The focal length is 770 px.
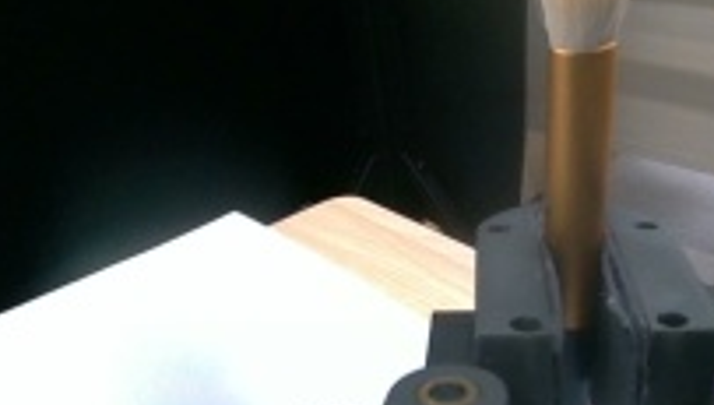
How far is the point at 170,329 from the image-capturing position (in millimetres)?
490

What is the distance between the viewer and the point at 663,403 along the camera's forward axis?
72mm

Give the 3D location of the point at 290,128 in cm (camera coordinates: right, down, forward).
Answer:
(-12.3, -14.5, 156.3)

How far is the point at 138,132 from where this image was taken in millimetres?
1386

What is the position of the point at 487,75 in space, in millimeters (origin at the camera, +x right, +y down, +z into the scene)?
(225, -217, 1297)

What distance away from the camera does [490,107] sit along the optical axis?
1314 millimetres

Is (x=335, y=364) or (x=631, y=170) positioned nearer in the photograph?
(x=335, y=364)

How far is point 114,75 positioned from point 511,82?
2.134ft

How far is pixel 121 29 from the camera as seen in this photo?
1338 mm

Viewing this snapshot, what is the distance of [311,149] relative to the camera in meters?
1.605

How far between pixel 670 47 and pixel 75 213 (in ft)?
3.624

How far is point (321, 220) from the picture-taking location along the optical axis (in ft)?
2.076

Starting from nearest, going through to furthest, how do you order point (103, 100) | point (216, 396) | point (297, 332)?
1. point (216, 396)
2. point (297, 332)
3. point (103, 100)

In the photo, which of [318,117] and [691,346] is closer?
[691,346]

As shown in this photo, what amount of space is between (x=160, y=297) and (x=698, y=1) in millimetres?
1182

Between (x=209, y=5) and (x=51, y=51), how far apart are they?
0.275 m

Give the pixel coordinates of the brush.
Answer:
(582, 89)

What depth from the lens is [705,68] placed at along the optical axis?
1365 millimetres
